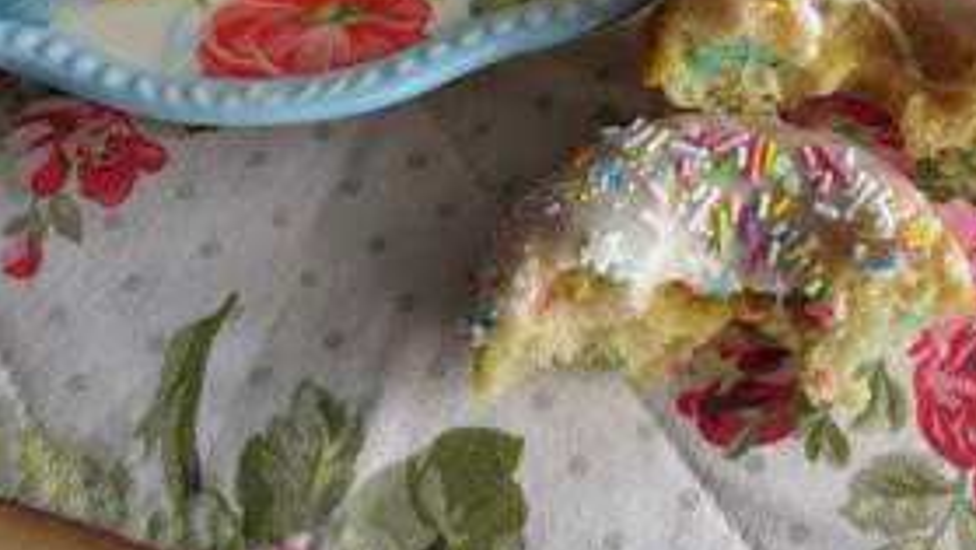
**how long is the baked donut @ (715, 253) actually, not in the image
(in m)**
I'd put the baked donut @ (715, 253) at 0.075 m.

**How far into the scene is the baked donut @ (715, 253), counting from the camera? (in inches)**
It's roughly 13.8 in from the lens.

